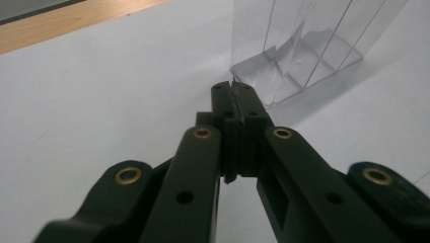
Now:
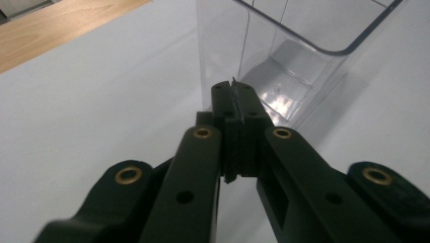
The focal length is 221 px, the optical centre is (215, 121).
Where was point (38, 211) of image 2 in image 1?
[199, 69]
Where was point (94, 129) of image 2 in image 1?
[229, 35]
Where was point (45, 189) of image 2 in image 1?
[202, 60]
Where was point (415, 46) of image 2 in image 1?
out of view
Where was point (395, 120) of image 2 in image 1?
out of view
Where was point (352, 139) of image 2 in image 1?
[418, 64]
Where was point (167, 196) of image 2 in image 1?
on the gripper
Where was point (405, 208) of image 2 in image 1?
on the gripper
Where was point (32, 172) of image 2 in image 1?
[193, 51]
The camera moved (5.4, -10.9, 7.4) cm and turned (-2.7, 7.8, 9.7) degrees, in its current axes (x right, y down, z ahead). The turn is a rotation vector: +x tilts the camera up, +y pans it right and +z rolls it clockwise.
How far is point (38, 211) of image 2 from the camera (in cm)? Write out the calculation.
Match in image 1: (199, 69)
Lens distortion: small
Without the rotation = (199, 69) rotated by (2.7, -7.8, -9.7) degrees = (158, 63)
Parallax in y = 63 - 211 = -148 px
Pixels from centre = 63 - 121 = -58 px
Depth = (focal length * move down - pixels from centre * move ahead) / parallax = (221 * (-10.9) - (-58) * 7.4) / (-148) = (-2408.9 - (-429.2)) / (-148) = -1979.7 / (-148) = 13.4 cm
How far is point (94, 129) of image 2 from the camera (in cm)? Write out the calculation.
Match in image 1: (229, 35)
Lens distortion: small
Without the rotation = (229, 35) rotated by (2.7, -7.8, -9.7) degrees = (183, 24)
Parallax in y = 24 - 129 = -105 px
Pixels from centre = 24 - 121 = -97 px
Depth = (focal length * move down - pixels from centre * move ahead) / parallax = (221 * (-10.9) - (-97) * 7.4) / (-105) = (-2408.9 - (-717.8)) / (-105) = -1691.1 / (-105) = 16.1 cm
